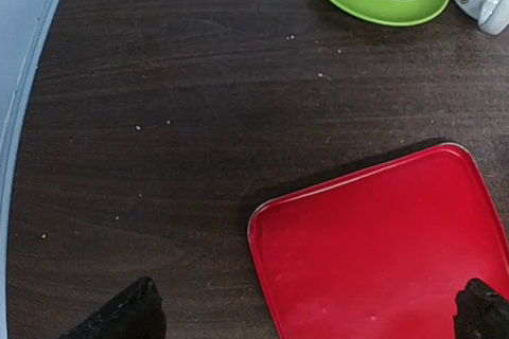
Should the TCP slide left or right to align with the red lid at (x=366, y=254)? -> To reach the red lid at (x=366, y=254), the hand has to go right.
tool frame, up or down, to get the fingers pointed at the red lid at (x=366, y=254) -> In the tool frame, pointing straight at the red lid at (x=366, y=254) requires the gripper to move down.
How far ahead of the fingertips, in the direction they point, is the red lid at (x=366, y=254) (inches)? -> The forward offset of the red lid at (x=366, y=254) from the gripper's fingertips along the tool axis is 5 inches.
